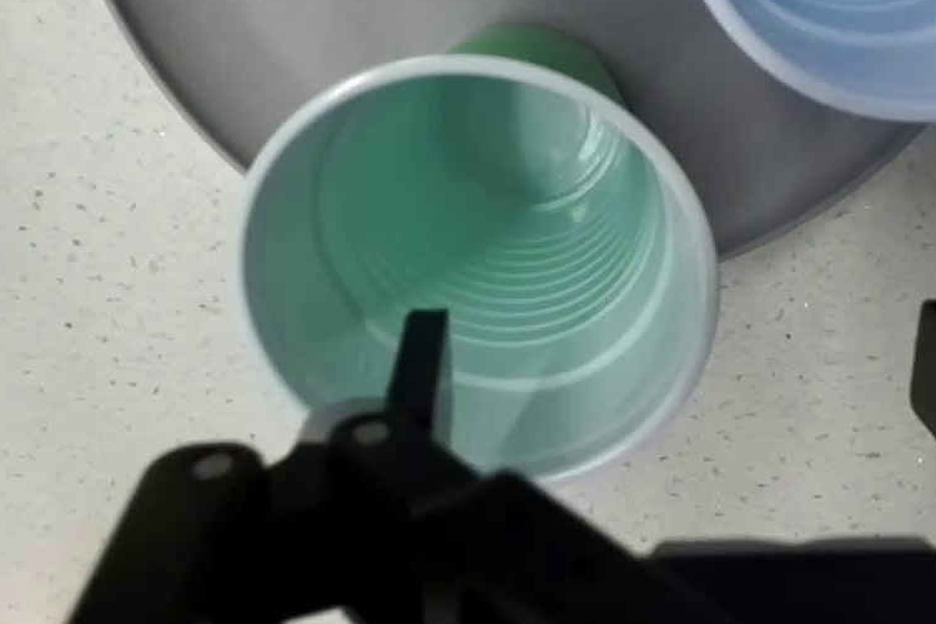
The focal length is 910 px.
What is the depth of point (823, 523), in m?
0.33
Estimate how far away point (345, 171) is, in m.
0.21
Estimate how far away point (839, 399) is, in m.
0.31
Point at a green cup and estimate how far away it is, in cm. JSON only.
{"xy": [463, 187], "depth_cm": 27.8}
